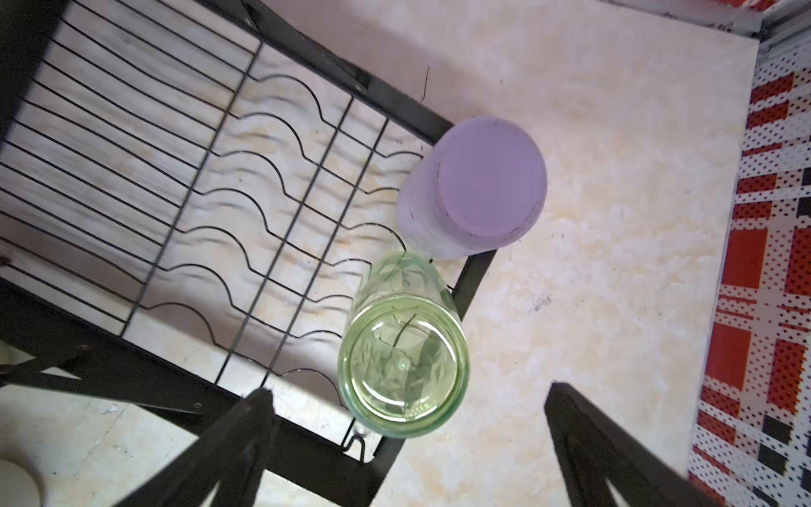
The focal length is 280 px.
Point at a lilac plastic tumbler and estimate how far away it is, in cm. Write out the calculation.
Location: (471, 197)
Edge pixels: (428, 154), (520, 236)
Size in the image = sqrt((520 - 428)^2 + (236 - 154)^2) = 123 px
Physical size ≈ 6.1 cm
Distance from the camera = focal length * physical size / size in the image = 280 * 6.1 / 123 = 13.9 cm
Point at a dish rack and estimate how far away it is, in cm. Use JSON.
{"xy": [209, 157], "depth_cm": 25.6}
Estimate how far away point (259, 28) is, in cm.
23.4
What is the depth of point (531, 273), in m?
0.308
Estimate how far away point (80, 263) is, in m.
0.255
